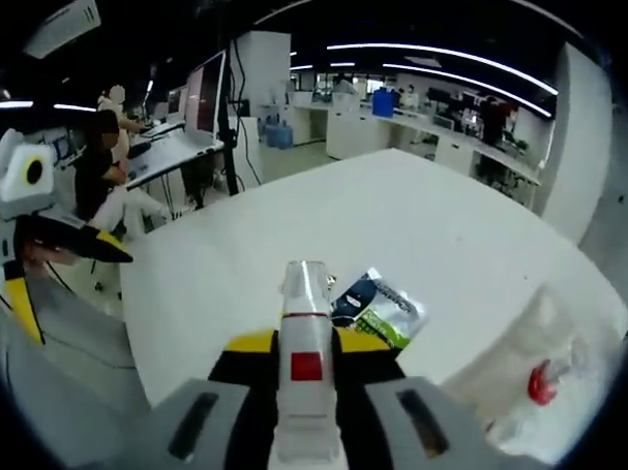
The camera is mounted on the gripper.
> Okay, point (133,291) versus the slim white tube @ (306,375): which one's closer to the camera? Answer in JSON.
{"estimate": "slim white tube @ (306,375)"}
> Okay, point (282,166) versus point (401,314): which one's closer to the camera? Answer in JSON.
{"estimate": "point (401,314)"}
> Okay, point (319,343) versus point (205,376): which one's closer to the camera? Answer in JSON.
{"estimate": "point (319,343)"}
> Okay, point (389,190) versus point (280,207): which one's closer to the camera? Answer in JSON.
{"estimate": "point (280,207)"}
